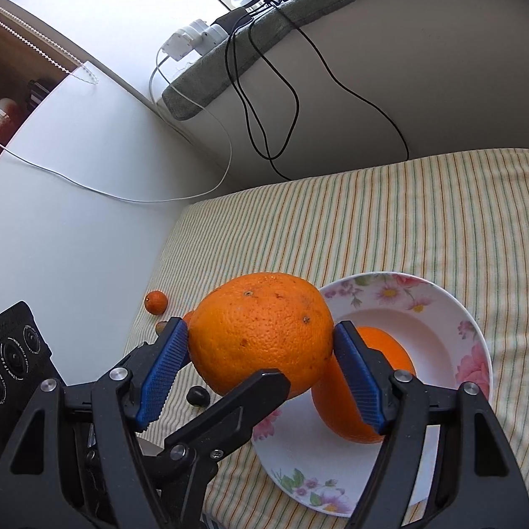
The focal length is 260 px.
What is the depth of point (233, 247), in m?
0.35
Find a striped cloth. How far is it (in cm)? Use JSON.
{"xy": [431, 219], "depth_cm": 18.8}
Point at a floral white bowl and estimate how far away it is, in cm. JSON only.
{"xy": [322, 469], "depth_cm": 13.2}
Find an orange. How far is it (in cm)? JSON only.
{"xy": [264, 320], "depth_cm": 10.4}
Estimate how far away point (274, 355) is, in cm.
9.8
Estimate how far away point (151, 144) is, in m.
0.47
